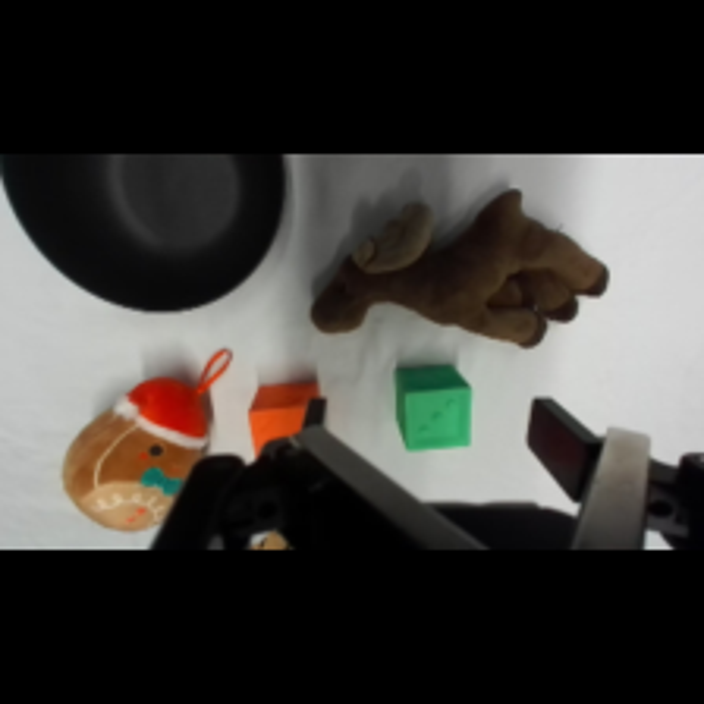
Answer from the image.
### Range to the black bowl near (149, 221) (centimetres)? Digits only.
30.0

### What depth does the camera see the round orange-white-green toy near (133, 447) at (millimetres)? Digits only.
288

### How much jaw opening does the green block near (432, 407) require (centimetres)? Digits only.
6.0

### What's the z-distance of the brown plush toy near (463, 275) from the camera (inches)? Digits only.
11.0

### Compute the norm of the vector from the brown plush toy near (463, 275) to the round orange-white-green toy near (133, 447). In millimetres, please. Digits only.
280

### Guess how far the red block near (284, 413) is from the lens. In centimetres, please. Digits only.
30.9

